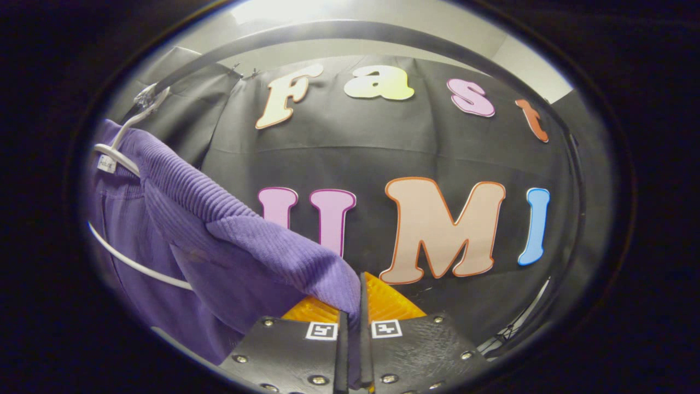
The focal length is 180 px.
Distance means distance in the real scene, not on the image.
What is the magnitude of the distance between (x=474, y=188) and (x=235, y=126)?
2.824ft

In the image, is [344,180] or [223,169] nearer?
[344,180]

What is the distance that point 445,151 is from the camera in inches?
15.91

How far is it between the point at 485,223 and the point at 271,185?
61.5 centimetres

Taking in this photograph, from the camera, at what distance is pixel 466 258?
36.2 cm

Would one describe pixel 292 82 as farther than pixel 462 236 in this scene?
Yes

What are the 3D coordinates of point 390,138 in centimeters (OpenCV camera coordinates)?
(10.3, -19.1, 42.9)

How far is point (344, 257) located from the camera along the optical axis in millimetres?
418

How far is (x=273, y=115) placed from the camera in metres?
0.522

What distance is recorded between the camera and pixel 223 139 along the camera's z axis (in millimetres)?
512

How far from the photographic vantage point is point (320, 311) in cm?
8.1

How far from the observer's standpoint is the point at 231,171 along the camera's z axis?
1.647 ft

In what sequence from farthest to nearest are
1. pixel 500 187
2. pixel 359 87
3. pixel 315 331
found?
1. pixel 359 87
2. pixel 500 187
3. pixel 315 331

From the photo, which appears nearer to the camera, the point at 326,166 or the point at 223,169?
the point at 326,166

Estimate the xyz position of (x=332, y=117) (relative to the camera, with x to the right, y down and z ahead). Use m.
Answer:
(-0.058, -0.295, 0.479)

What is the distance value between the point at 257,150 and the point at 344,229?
1.370 ft

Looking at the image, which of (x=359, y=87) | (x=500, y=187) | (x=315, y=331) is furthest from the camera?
(x=359, y=87)

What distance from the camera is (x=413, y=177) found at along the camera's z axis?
1.224ft

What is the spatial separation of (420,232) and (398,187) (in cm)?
13.0

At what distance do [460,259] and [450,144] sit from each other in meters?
0.354

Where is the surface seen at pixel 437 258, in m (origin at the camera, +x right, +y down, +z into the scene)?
(0.210, 0.157, 0.370)

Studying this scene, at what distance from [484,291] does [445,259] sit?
225 millimetres

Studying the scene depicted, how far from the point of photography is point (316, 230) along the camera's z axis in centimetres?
44.1
